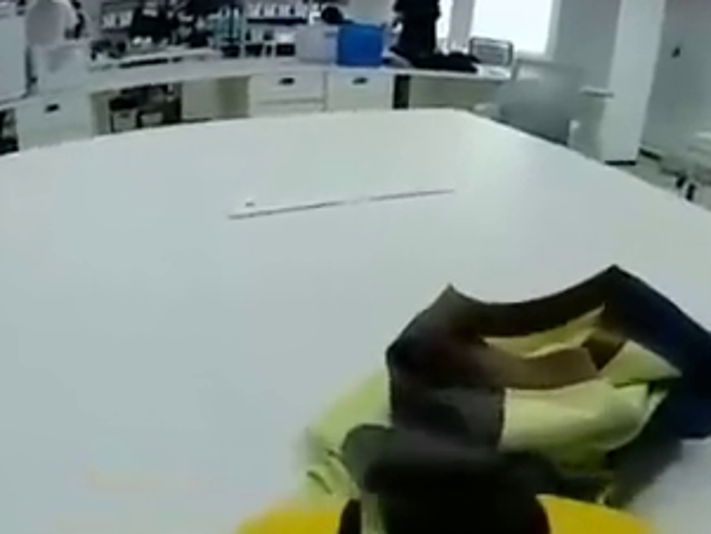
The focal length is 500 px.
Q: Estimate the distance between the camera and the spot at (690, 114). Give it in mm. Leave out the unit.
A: 3906
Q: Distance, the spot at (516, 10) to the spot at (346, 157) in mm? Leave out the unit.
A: 5252
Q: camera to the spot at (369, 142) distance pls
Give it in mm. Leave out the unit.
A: 915
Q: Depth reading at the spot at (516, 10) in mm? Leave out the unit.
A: 4926
